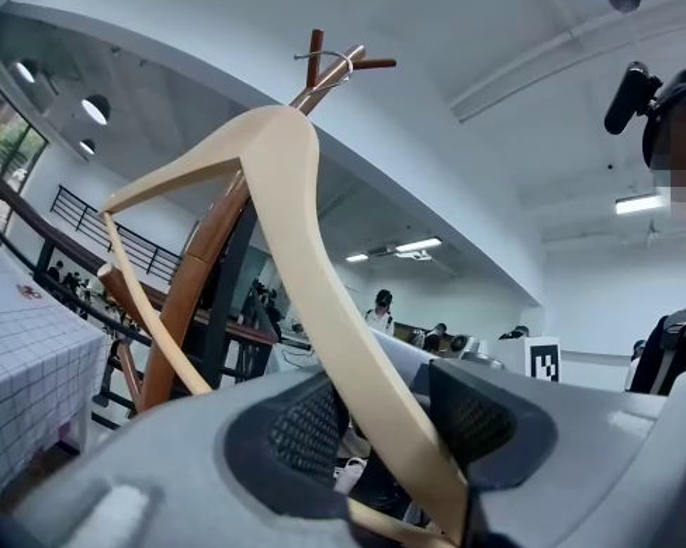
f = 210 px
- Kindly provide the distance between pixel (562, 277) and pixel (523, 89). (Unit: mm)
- The distance is about 2821 mm.
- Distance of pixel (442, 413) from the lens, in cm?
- 7.7 cm.
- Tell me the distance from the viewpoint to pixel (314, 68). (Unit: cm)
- 24.4 cm or so.
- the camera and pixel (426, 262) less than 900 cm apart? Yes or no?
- yes
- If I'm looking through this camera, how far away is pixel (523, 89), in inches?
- Approximately 39.7 in.
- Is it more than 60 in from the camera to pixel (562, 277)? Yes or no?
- yes
